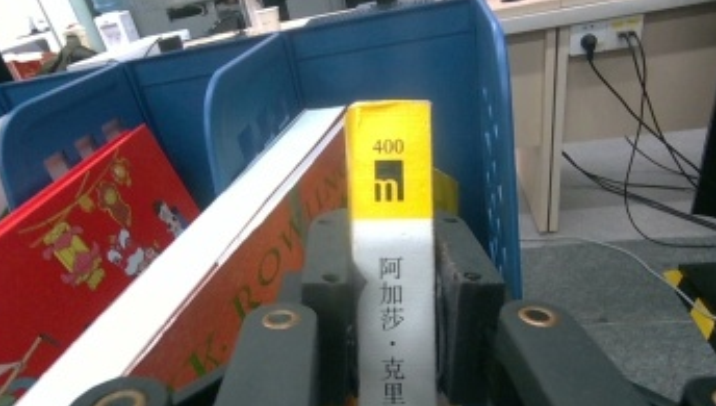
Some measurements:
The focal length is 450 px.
Which is farther from the spot the photo was taken from, the spot at pixel (660, 325) or the spot at pixel (679, 252)?
spot at pixel (679, 252)
how far away is the spot at pixel (685, 42) from the camera in this shot
(Unit: inches) Number only.
47.3
farther from camera: the spot at pixel (577, 275) than the spot at pixel (431, 130)? Answer yes or no.
Yes
please estimate depth for the spot at pixel (115, 211)
(Unit: inches) Number only.
6.9
i need the depth for the spot at pixel (315, 186)
(Unit: inches) Number only.
5.8
Distance, the spot at pixel (685, 42) to the spot at pixel (577, 275) in inches? Number only.
26.8
Determine the distance from the spot at pixel (115, 211) to the spot at pixel (431, 130). (Unit: inches) Number only.
5.5
need distance the spot at pixel (660, 325) to the spot at pixel (315, 186)
(Unit: inches) Number only.
52.1
